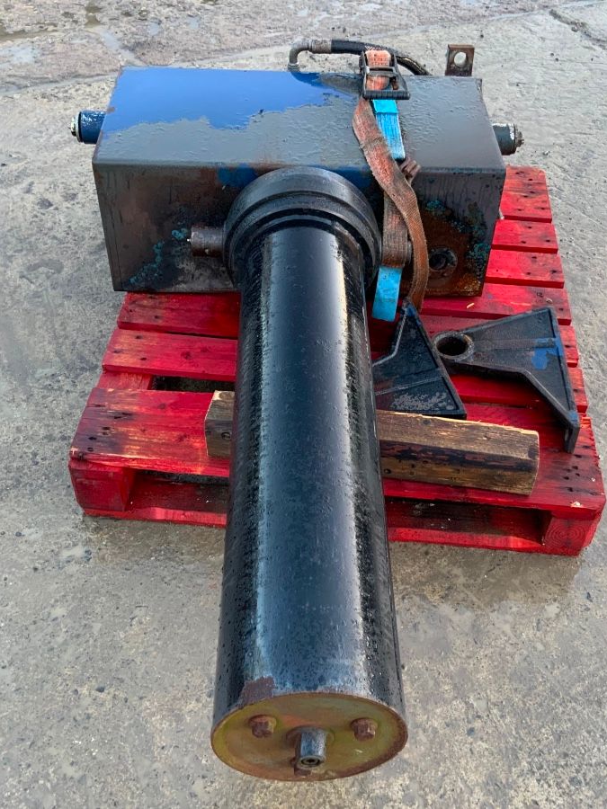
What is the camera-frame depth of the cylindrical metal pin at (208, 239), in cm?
183.3
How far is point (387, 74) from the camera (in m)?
1.98
